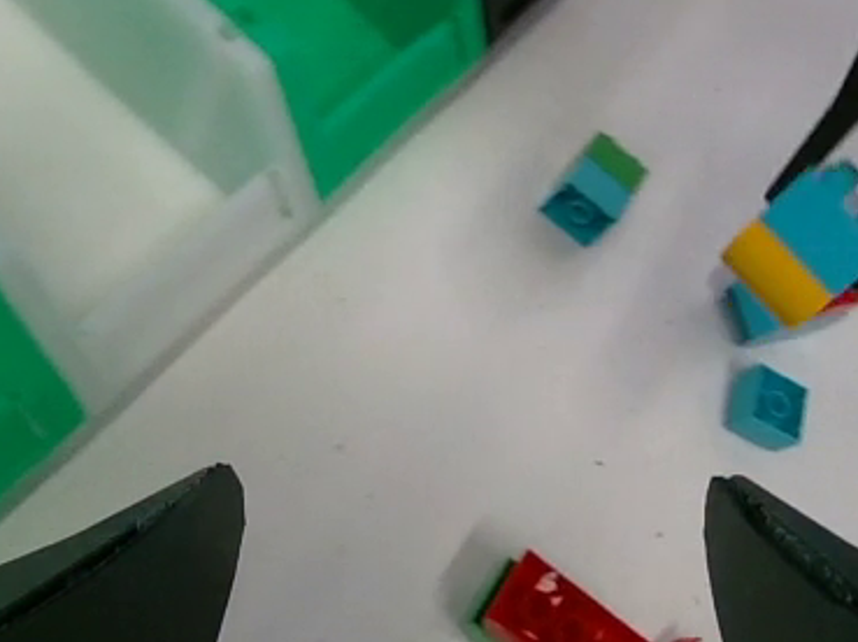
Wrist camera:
In a straight line, is the green brick near (605, 150) more than 7 in from where the gripper's fingertips are? (yes/no)
Yes.

is the yellow brick near (759, 259) too far away for the fingertips if they can only reach 10 in? (yes/no)
No.

